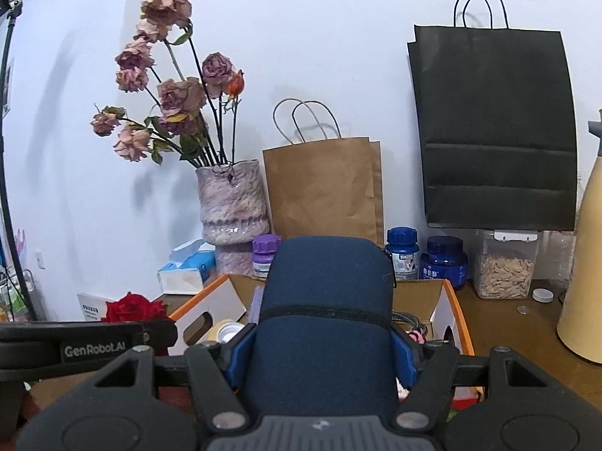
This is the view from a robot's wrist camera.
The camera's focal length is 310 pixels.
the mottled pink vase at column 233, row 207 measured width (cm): 12.3
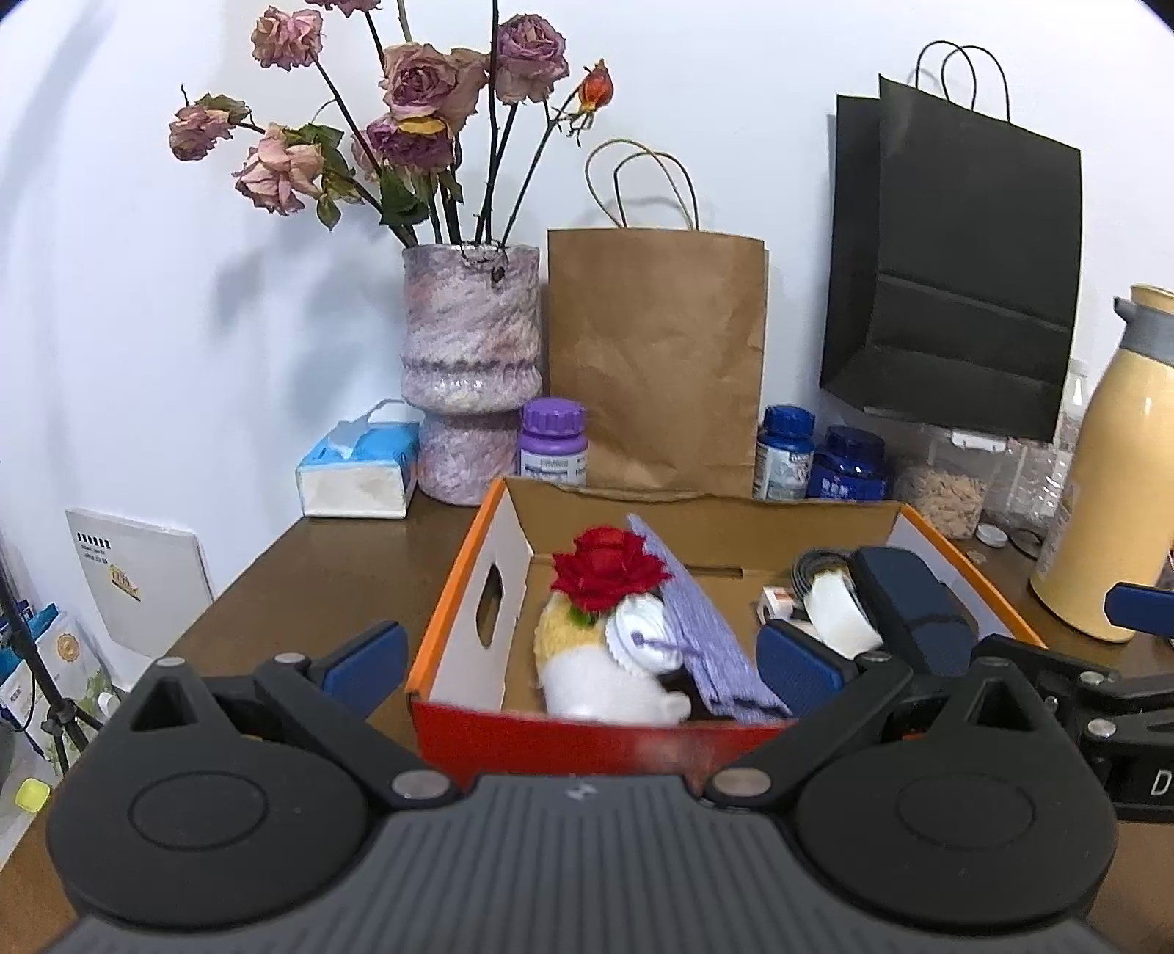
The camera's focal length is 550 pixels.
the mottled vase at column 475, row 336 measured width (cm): 12.3
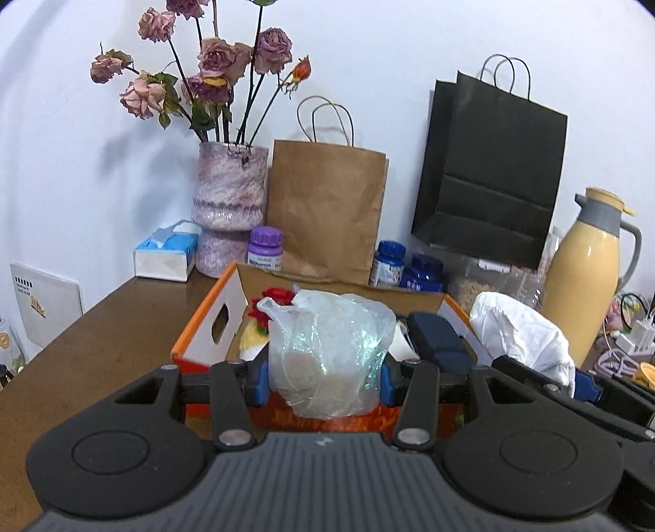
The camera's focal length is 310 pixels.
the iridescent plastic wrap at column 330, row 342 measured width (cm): 4.5
